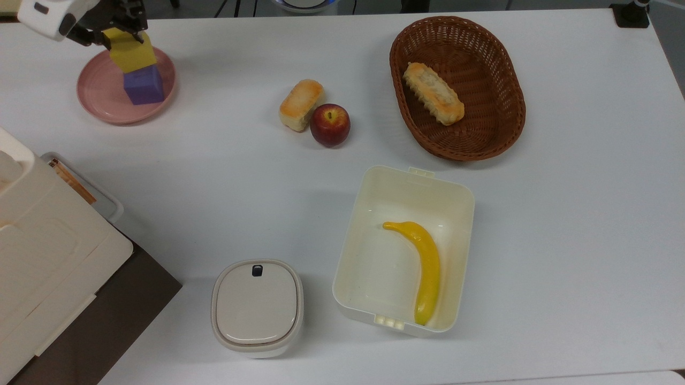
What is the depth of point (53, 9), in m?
0.653
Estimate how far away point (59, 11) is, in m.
0.654
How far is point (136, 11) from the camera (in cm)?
78.7
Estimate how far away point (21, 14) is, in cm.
65.8
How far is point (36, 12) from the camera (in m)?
0.656
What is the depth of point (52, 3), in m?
0.651
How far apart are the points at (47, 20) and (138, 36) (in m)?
0.207
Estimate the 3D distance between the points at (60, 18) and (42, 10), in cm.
2.7
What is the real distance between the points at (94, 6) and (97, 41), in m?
0.147
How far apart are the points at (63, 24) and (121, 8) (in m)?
0.123
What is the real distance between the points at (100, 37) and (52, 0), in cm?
15.4
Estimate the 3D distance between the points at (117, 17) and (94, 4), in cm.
9.1
